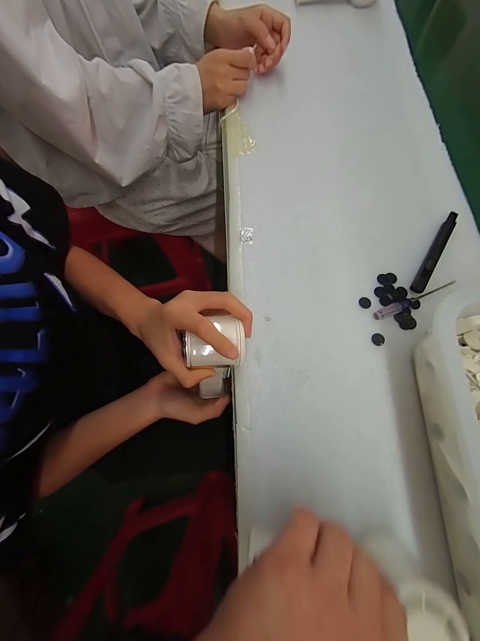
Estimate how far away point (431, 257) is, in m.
0.301
